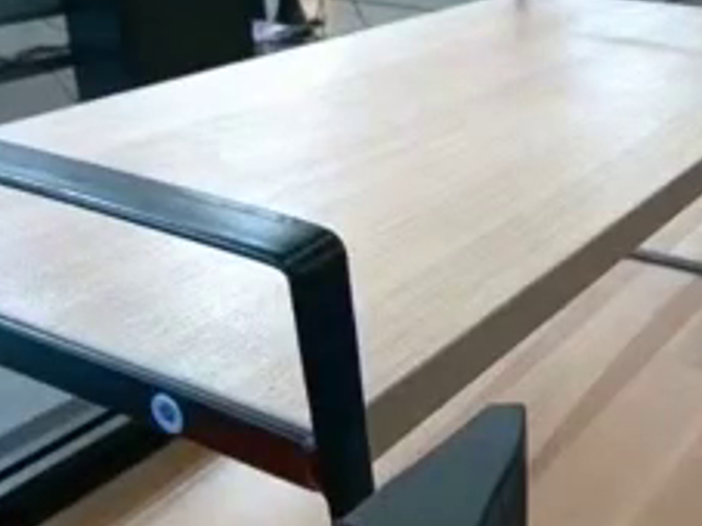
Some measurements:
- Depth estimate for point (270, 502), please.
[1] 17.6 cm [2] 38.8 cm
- [2]
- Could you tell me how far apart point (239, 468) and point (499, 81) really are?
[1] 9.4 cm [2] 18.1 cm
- [2]
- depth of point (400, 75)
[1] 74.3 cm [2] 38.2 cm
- [2]
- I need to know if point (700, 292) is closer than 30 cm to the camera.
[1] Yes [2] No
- [2]
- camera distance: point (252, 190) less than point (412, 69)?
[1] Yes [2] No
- [1]
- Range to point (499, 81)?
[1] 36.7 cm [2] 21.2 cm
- [1]
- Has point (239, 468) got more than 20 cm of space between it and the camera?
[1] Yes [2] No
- [1]
